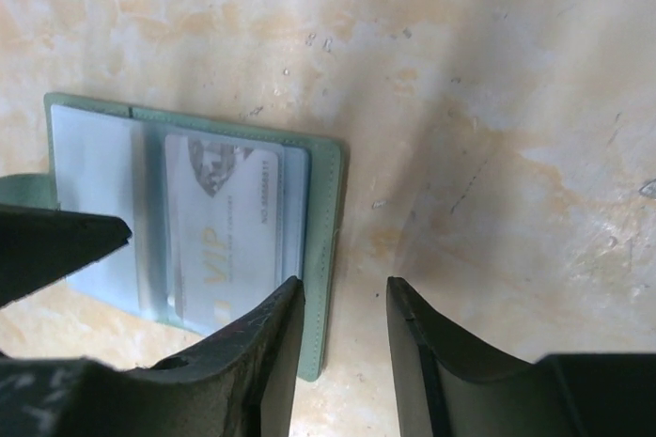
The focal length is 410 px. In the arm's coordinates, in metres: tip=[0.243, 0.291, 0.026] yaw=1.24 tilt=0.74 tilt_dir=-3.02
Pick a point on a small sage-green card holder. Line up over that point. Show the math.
Small sage-green card holder: pixel (29, 190)
Where the gripper would land: (359, 273)
Error right in the image ≈ -0.180 m
Error up in the image ≈ 0.025 m
Image right, in the arm's axes = (cos(yaw), sin(yaw)) = (cos(1.24), sin(1.24)) = (0.325, 0.946)
Image up, in the arm's axes = (-sin(yaw), cos(yaw)) = (-0.946, 0.325)
Move = error right × image right + error up × image up = -0.180 × (0.325, 0.946) + 0.025 × (-0.946, 0.325) = (-0.082, -0.162) m
Target = tip + move = (0.243, 0.291) + (-0.082, -0.162) = (0.161, 0.129) m
Length of the move = √((-0.082)² + (-0.162)²) = 0.182 m
Lined up before the move (within 0.02 m)? 0.182 ≥ 0.02, so no
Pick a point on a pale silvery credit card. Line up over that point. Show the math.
Pale silvery credit card: pixel (223, 174)
Where the gripper would land: (359, 273)
Error right in the image ≈ -0.053 m
Error up in the image ≈ 0.038 m
Image right, in the arm's axes = (cos(yaw), sin(yaw)) = (cos(1.24), sin(1.24)) = (0.325, 0.946)
Image up, in the arm's axes = (-sin(yaw), cos(yaw)) = (-0.946, 0.325)
Move = error right × image right + error up × image up = -0.053 × (0.325, 0.946) + 0.038 × (-0.946, 0.325) = (-0.053, -0.038) m
Target = tip + move = (0.243, 0.291) + (-0.053, -0.038) = (0.190, 0.253) m
Length of the move = √((-0.053)² + (-0.038)²) = 0.065 m
Lined up before the move (within 0.02 m)? 0.065 ≥ 0.02, so no
